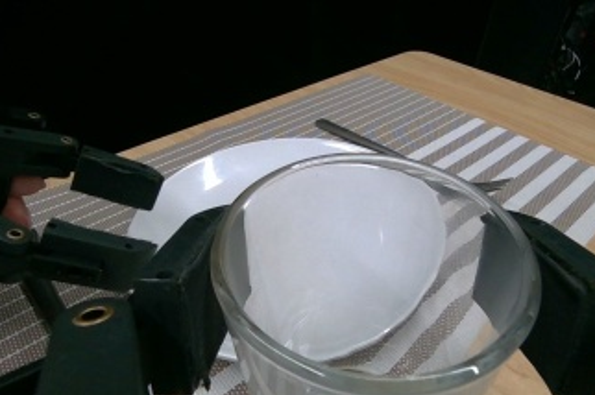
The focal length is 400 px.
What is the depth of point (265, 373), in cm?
6.8
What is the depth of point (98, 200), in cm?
30.3
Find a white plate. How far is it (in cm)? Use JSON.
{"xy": [206, 187], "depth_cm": 30.0}
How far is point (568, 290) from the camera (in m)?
0.072
